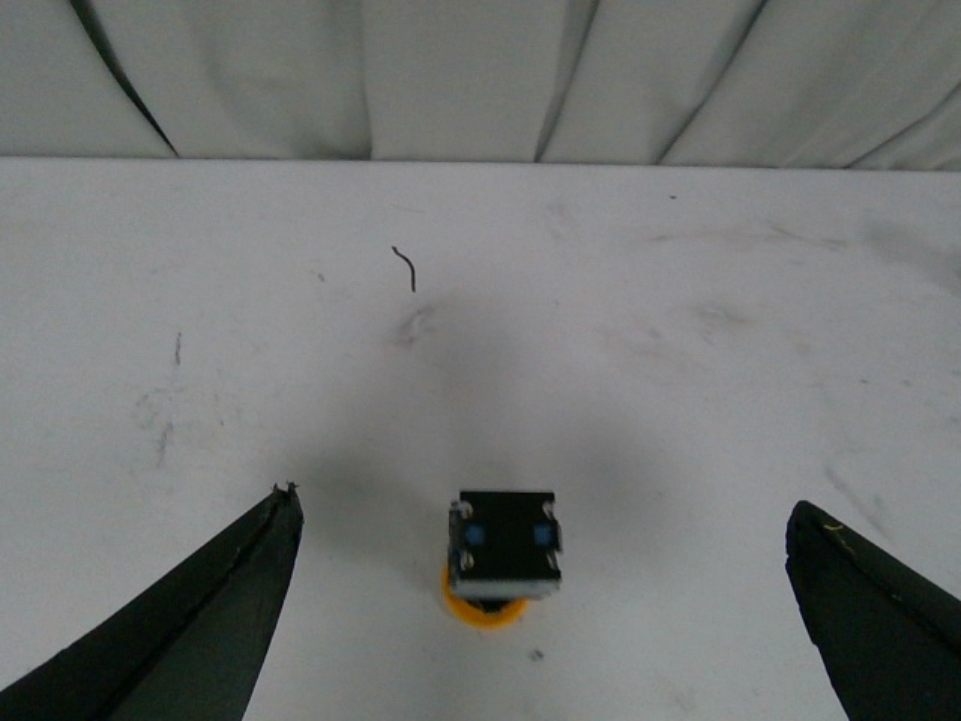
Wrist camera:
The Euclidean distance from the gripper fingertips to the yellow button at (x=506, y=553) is 9.3 centimeters.
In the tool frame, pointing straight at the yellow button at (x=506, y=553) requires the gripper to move down.
